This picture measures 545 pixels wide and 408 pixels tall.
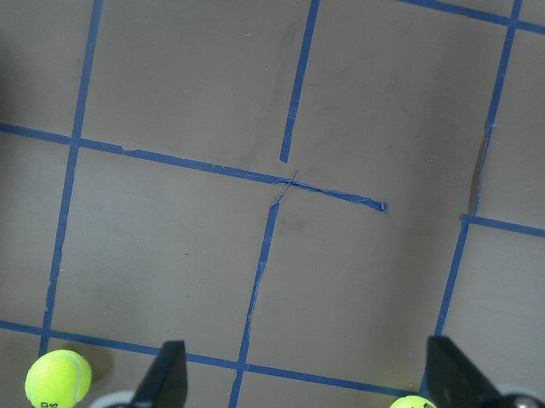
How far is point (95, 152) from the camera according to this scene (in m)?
0.47

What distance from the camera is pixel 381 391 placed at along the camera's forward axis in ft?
1.69

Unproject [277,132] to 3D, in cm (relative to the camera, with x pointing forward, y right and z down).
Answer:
(47.4, 0.4, -8.8)

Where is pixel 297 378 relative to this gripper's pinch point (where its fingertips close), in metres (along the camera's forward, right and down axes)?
(0.349, 0.019, 0.166)

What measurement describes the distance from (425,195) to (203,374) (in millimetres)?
360

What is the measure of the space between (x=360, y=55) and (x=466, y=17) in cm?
13.4

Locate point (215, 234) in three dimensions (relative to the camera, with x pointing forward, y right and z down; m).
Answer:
(0.485, -0.072, 0.035)

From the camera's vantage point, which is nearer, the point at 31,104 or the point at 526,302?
the point at 31,104

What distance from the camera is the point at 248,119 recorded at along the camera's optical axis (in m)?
0.47

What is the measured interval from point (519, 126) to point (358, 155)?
0.20 metres

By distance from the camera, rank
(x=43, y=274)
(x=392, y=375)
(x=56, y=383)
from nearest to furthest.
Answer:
(x=56, y=383) < (x=43, y=274) < (x=392, y=375)

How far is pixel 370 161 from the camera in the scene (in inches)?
18.99

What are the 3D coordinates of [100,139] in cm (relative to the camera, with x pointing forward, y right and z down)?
(46.7, -20.4, -7.8)

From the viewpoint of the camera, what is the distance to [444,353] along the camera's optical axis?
13.0cm

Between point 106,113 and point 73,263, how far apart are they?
0.19 metres

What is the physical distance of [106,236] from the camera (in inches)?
18.90

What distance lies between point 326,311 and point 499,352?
237 millimetres

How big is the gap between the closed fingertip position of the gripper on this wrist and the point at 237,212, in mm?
331

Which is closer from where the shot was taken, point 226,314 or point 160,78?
point 160,78

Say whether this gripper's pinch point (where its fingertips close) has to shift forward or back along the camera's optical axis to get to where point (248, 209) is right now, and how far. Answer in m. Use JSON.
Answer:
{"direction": "forward", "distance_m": 0.323}

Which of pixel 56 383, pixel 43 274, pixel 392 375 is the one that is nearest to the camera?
pixel 56 383

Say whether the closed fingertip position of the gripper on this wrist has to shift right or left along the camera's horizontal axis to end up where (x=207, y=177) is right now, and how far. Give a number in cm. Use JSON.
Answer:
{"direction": "left", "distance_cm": 9.2}

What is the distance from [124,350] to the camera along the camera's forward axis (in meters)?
0.50

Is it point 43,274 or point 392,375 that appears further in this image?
point 392,375

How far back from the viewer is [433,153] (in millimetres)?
484

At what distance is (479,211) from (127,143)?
0.44 metres

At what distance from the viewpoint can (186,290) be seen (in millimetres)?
491
